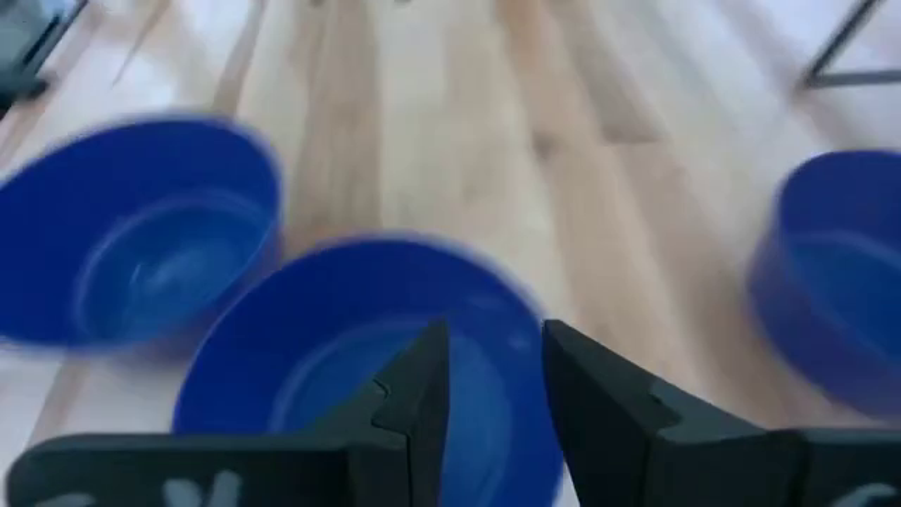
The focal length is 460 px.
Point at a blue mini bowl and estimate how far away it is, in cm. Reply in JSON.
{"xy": [824, 279], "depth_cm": 20.8}
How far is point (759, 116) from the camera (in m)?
0.278
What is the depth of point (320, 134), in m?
0.266
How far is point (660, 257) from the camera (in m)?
0.217
